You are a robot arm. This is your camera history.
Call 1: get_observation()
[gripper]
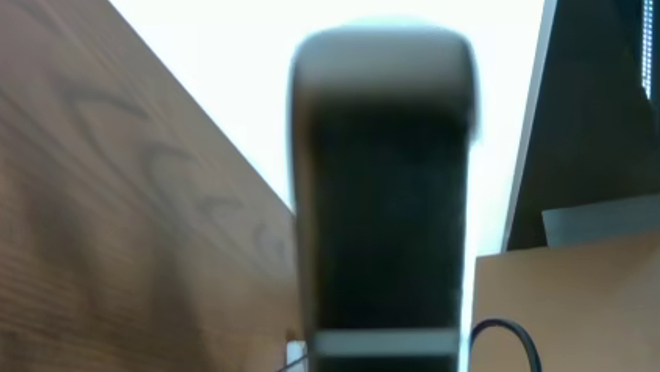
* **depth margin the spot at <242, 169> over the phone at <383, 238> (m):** 0.630
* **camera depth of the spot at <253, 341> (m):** 0.620
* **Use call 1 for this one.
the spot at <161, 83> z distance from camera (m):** 0.508
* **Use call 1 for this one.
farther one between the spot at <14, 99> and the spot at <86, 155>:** spot at <86, 155>
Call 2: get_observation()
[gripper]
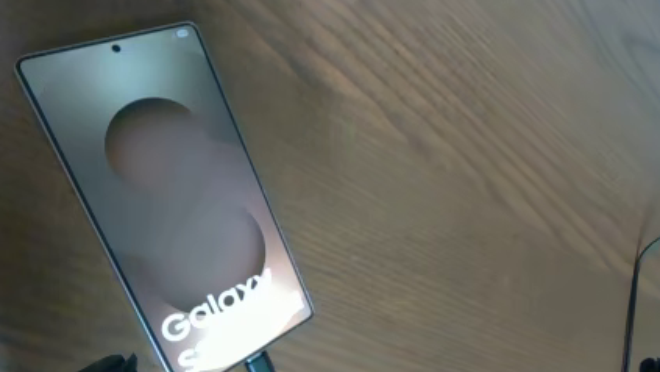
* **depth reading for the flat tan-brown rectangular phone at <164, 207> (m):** 0.251
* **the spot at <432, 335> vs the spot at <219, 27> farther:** spot at <432, 335>
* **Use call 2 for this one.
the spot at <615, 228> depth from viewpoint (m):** 0.479
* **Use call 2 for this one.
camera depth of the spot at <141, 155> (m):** 0.245
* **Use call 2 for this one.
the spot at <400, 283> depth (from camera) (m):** 0.325
